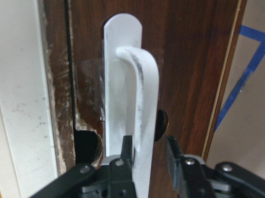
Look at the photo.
alignment offset from the gripper axis to the dark-brown wooden drawer seen at 190,61	right 4.1 cm, up 6.7 cm
gripper approach distance the dark-brown wooden drawer seen at 190,61	4.5 cm
